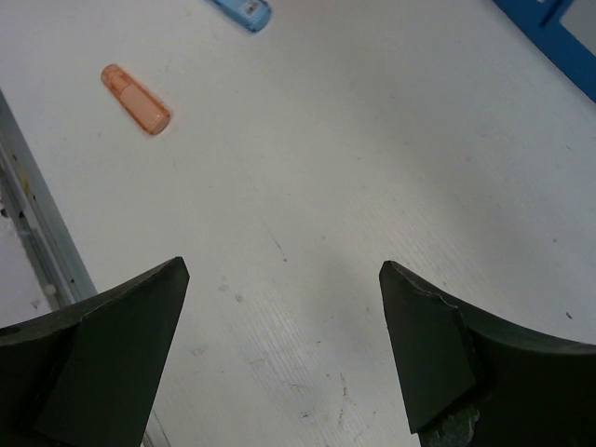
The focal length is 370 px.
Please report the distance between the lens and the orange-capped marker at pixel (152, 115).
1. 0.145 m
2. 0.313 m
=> 2
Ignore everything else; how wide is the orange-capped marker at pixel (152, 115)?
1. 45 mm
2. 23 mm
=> 2
